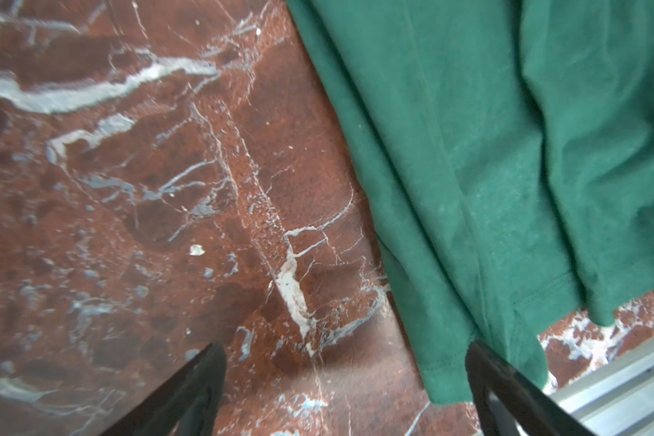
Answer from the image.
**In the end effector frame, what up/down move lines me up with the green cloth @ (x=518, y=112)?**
Looks like 7.3 centimeters up.

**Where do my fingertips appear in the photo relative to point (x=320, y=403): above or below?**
The fingertips appear above point (x=320, y=403) in the photo.

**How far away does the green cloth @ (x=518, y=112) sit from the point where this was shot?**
Roughly 15.5 centimeters from the viewpoint.

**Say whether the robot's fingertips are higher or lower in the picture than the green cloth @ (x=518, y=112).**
In the picture, the robot's fingertips appear lower than the green cloth @ (x=518, y=112).

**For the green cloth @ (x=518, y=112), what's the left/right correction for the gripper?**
Maybe 11.1 centimeters right.

